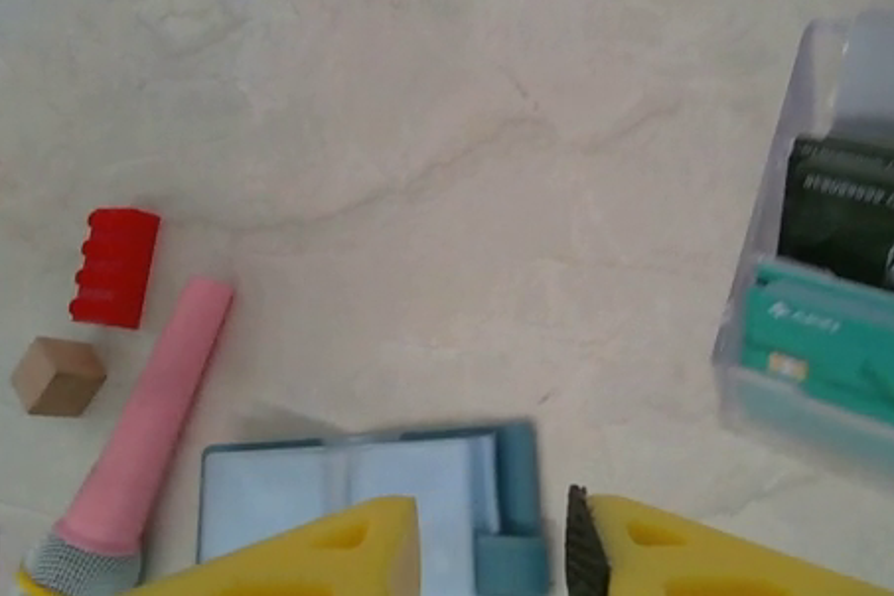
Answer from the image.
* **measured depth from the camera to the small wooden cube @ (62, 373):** 39.8 cm
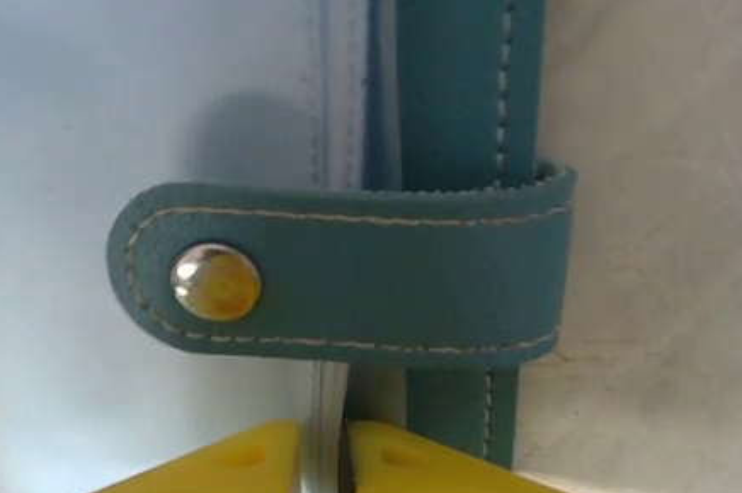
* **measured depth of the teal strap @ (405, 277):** 6.9 cm
